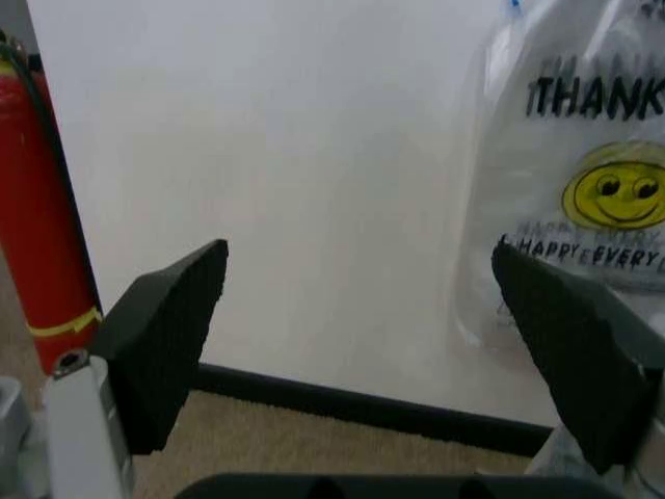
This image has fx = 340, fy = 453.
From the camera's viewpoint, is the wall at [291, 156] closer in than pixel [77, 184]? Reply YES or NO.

YES.

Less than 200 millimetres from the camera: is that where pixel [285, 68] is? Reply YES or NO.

NO.

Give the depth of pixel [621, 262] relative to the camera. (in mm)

408

